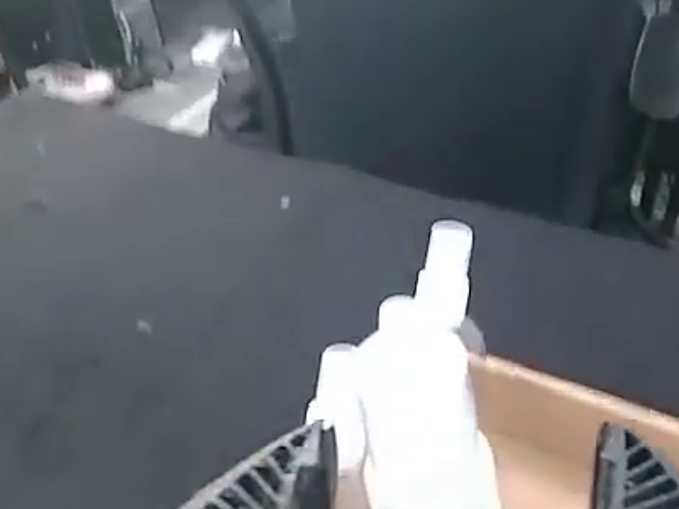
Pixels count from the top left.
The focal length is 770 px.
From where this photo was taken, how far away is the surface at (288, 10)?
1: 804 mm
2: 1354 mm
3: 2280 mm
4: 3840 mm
1
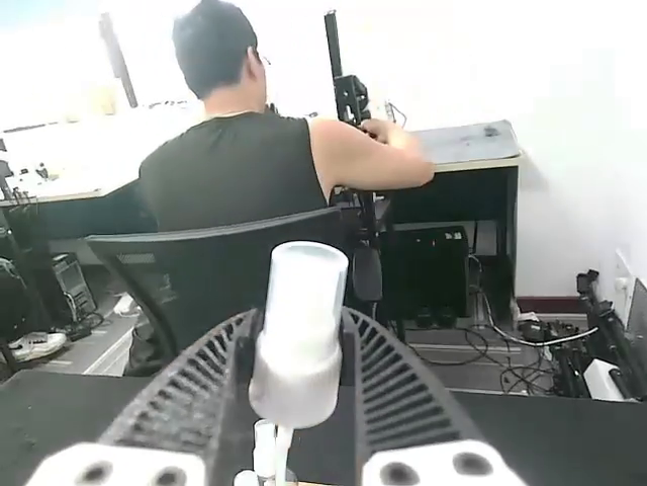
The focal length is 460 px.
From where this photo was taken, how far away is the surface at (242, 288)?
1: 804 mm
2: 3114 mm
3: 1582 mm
1
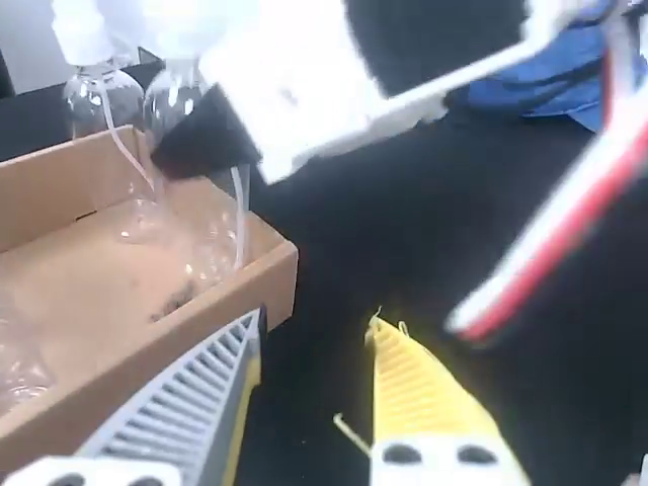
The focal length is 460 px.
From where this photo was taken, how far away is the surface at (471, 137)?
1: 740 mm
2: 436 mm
2
